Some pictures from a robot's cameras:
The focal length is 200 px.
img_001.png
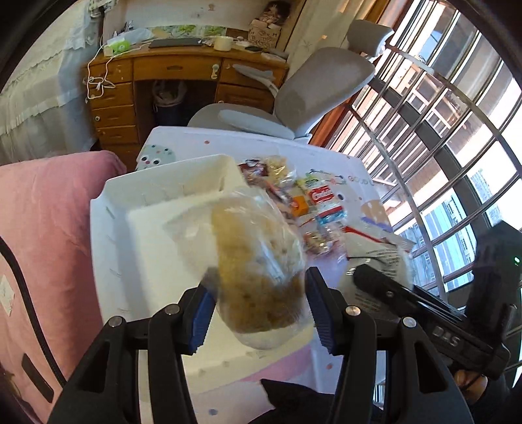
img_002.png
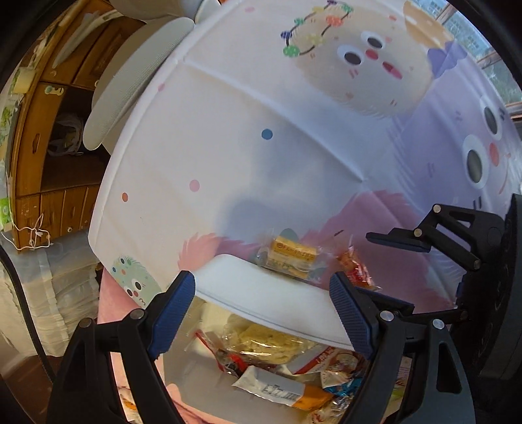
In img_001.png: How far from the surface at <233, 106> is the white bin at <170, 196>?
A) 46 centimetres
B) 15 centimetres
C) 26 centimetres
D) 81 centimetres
D) 81 centimetres
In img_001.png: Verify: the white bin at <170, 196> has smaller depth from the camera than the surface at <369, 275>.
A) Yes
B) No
B) No
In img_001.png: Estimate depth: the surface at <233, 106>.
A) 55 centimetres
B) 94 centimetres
B) 94 centimetres
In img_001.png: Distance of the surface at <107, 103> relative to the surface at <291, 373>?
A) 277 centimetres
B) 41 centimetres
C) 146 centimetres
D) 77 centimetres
C) 146 centimetres
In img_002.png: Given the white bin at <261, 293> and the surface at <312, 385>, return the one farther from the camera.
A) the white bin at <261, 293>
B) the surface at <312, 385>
B) the surface at <312, 385>
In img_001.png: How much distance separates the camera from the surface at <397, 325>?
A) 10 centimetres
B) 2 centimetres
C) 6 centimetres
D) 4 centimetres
C) 6 centimetres
